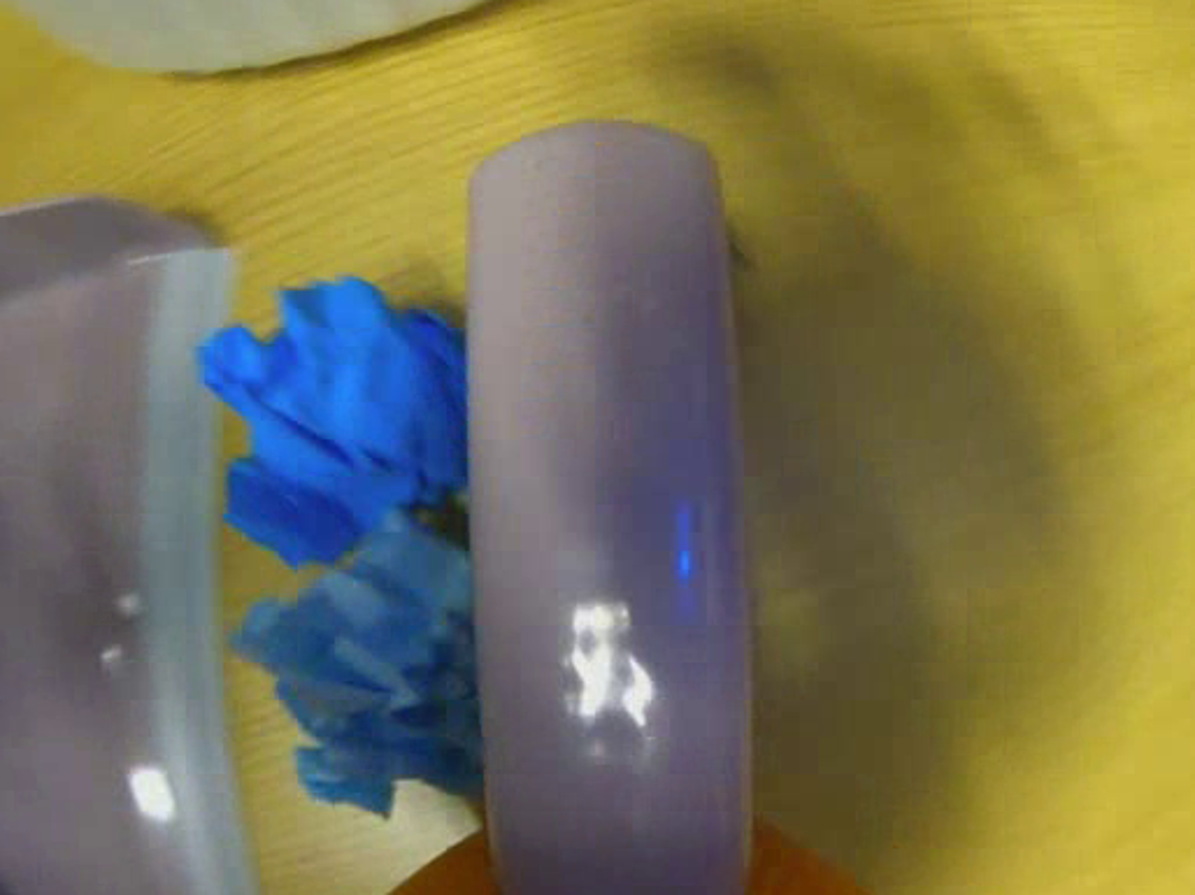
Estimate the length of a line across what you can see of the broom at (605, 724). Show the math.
Real size: about 3.6 cm
Edges: (484, 730), (749, 718)
Size in the image = sqrt((749 - 484)^2 + (730 - 718)^2) = 265 px
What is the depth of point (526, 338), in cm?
9.4
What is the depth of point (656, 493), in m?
0.091
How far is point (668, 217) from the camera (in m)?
0.095
